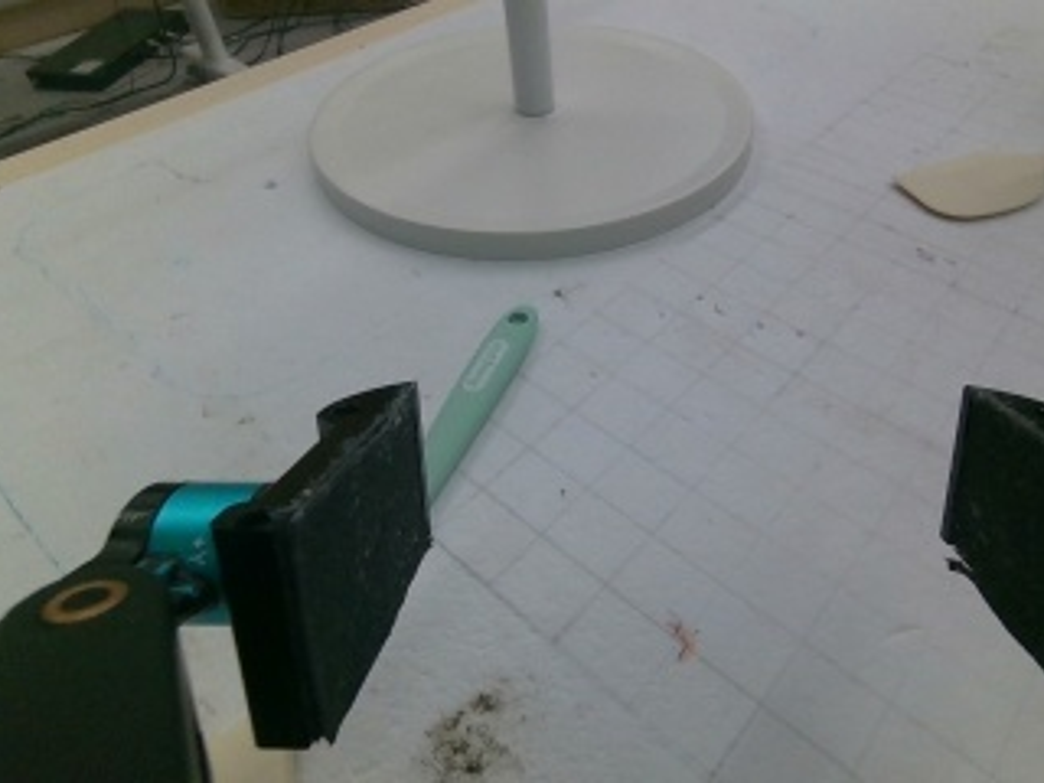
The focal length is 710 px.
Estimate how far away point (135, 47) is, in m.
1.732
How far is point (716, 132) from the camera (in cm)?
32.6
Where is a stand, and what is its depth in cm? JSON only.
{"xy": [536, 138], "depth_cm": 32.1}
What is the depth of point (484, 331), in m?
0.251
